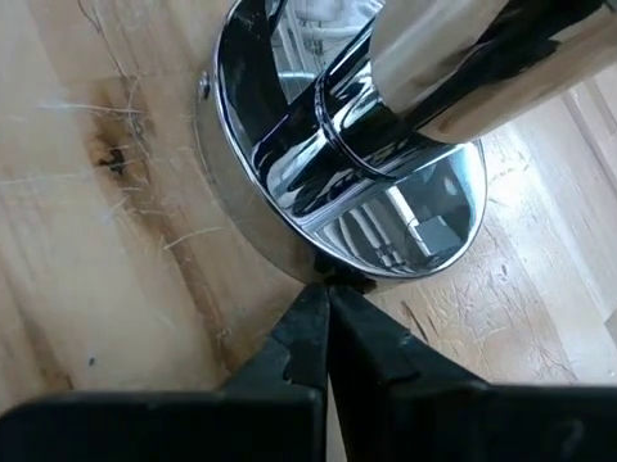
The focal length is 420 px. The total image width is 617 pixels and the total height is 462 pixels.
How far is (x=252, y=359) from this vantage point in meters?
0.064

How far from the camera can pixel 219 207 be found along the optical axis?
10.6 centimetres

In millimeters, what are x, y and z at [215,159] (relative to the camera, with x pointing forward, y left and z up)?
(105, 24, 18)

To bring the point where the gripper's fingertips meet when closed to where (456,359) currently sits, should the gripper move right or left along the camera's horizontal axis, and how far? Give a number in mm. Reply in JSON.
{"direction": "right", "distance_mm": 40}

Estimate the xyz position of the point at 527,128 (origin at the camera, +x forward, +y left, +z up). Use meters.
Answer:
(0.205, -0.106, 0.050)

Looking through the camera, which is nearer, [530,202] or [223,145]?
[223,145]

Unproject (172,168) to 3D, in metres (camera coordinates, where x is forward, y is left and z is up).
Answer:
(0.103, 0.034, 0.016)

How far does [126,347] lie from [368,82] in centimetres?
7.4

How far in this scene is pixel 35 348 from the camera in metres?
0.076

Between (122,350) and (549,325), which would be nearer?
(122,350)

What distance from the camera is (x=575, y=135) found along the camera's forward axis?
0.753ft

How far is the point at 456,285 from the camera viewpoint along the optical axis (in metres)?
0.143

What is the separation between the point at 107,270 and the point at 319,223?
1.96 inches

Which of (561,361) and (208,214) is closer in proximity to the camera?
(208,214)

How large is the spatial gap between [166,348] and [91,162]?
45 millimetres

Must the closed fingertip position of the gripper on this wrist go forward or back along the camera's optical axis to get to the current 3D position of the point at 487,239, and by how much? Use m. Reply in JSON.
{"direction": "forward", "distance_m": 0.050}

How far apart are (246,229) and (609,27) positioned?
0.263 feet

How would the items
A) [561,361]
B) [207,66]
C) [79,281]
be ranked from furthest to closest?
[561,361], [207,66], [79,281]

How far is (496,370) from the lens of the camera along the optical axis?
0.459 ft

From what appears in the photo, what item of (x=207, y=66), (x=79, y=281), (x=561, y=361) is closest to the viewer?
(x=79, y=281)

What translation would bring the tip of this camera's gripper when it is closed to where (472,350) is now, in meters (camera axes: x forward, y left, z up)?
(0.027, -0.047, -0.020)

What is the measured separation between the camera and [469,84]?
7.6cm

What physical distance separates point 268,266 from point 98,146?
50 millimetres

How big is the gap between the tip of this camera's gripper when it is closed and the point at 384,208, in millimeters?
30

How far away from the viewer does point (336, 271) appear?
0.355 feet

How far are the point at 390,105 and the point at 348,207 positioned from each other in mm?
30

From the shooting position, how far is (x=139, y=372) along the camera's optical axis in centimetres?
8.4
